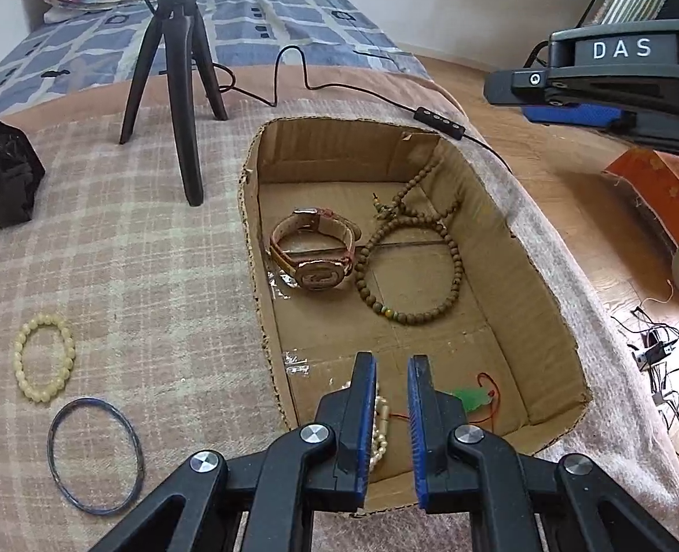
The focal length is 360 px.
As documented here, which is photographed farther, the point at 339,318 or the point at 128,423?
the point at 339,318

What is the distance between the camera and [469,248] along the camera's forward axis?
0.900 ft

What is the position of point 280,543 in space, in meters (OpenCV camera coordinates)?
(-0.012, 0.045, 0.048)

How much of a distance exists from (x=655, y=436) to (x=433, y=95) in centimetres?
55.4

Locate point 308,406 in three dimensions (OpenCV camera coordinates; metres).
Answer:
(-0.019, 0.075, 0.196)

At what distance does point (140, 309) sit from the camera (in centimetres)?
21.4

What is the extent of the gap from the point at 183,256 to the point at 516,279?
24.0cm

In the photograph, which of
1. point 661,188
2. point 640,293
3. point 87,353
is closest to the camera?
point 87,353

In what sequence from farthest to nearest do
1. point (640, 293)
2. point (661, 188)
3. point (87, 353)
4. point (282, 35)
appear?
point (661, 188) > point (640, 293) > point (282, 35) > point (87, 353)

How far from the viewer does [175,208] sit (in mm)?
270

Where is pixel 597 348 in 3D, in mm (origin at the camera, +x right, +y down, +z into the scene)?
(241, 71, 268)

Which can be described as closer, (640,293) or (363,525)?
(363,525)

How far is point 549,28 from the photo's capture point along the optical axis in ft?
4.69

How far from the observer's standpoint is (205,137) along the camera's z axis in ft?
1.07

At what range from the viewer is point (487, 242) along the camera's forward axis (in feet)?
0.84

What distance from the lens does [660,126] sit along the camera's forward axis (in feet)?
0.35

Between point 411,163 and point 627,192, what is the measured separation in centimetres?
149.2

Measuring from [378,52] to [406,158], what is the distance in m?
0.45

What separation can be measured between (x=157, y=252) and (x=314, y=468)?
0.723 feet

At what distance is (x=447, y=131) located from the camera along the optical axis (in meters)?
0.42

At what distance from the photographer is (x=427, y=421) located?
81 mm

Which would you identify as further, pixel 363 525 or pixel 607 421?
pixel 607 421

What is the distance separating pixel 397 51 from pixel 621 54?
0.70 metres
